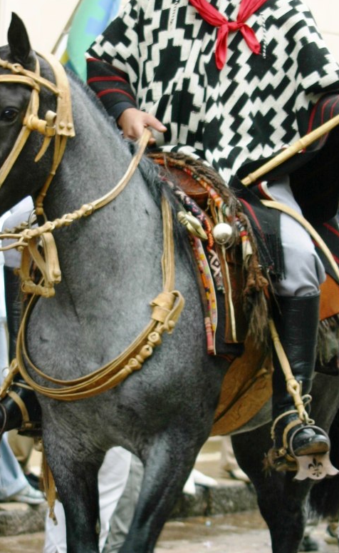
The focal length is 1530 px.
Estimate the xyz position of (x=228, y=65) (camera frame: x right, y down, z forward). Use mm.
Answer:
(223, -800, 5839)

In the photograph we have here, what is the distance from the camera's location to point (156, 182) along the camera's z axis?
5.41 metres

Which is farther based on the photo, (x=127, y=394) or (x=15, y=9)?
(x=15, y=9)

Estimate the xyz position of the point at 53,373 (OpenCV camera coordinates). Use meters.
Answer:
(-0.39, 0.33, 5.20)

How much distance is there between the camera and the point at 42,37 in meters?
11.5

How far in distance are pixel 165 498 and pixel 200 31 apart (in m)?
1.83

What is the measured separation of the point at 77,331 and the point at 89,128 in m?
0.69

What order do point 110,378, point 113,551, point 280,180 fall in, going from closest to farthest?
point 110,378
point 280,180
point 113,551

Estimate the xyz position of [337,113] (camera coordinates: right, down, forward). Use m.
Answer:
(0.62, -0.60, 5.70)

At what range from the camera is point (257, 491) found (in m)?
6.61

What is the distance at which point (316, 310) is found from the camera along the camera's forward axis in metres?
5.77

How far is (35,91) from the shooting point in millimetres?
4939

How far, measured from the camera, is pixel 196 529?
1022cm

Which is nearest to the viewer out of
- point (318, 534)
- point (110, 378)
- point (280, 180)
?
point (110, 378)

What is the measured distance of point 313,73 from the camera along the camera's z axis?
5.74 m

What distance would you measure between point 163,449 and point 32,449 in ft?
16.2

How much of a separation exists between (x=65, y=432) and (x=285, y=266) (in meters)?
1.05

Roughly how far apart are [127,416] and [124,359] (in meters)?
0.22

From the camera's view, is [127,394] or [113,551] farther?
[113,551]

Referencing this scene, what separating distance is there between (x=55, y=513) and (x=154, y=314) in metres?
2.86

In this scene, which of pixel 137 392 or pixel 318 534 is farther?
pixel 318 534

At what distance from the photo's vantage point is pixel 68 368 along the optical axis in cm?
516

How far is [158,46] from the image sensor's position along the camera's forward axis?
5908mm
